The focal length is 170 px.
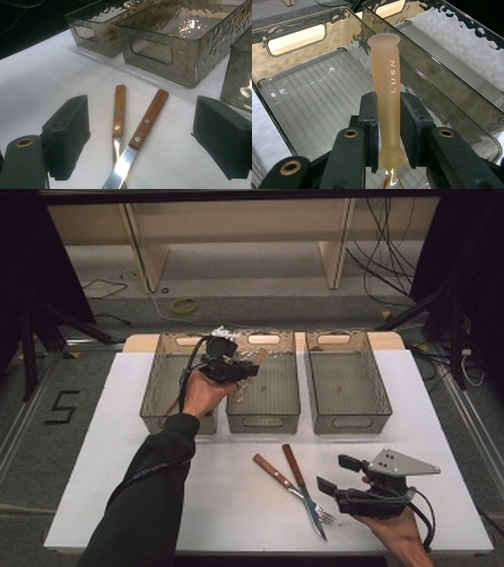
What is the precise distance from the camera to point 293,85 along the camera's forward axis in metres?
0.242

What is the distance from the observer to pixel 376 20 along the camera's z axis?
0.253 m

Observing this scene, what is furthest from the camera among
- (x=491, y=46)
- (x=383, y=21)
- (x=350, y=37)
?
(x=491, y=46)

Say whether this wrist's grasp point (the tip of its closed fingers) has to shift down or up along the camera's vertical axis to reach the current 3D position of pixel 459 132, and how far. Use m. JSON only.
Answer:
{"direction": "down", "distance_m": 0.036}

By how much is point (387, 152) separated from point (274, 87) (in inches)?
8.40

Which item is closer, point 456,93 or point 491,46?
point 456,93

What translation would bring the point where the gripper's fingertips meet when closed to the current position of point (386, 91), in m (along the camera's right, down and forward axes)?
(-0.002, -0.009, -0.028)

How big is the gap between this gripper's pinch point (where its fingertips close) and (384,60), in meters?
0.037

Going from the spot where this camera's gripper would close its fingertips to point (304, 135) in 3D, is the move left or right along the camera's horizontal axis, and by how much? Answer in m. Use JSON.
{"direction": "left", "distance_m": 0.097}

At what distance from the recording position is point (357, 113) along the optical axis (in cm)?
23.7

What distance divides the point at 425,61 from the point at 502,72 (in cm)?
17.6

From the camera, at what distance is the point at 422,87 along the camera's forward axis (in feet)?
0.682

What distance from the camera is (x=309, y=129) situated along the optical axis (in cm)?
21.2

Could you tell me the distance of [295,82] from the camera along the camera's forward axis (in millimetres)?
245

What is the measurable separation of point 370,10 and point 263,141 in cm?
22.5

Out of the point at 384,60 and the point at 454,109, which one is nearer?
the point at 384,60

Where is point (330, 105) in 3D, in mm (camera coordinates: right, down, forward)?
(-67, 15, 237)

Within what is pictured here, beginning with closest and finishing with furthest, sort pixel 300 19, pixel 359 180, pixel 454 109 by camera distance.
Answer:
pixel 359 180
pixel 454 109
pixel 300 19

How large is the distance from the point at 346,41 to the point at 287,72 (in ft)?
0.346

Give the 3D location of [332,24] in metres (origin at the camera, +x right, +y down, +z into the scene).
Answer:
(-0.068, -0.105, 0.253)

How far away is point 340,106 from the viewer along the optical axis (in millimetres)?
239

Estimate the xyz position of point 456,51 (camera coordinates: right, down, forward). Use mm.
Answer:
(160, -87, 349)

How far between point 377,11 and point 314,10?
144.5cm

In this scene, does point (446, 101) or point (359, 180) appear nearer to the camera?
point (359, 180)

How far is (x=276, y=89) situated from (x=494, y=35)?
0.352 meters

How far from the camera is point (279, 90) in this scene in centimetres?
23.3

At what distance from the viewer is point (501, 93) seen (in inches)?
12.67
